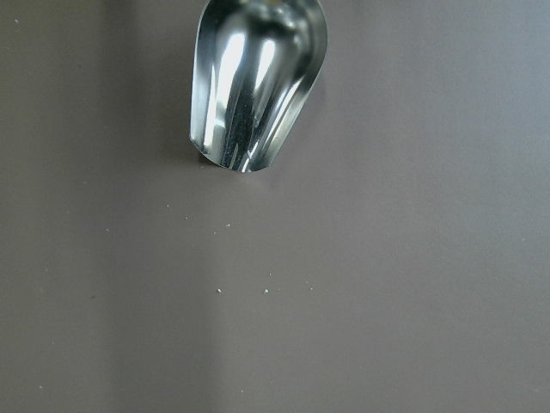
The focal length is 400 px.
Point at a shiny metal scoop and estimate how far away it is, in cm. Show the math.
Location: (256, 82)
Endpoints: (191, 81), (312, 88)
Size in pixels = sqrt((312 - 191)**2 + (88 - 81)**2) = 121 px
Physical size ~ 9.2 cm
Distance = focal length * physical size / size in pixels = 400 * 9.2 / 121 = 30.4 cm
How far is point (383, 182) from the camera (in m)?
0.337
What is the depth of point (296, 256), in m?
0.337
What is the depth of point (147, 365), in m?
0.337
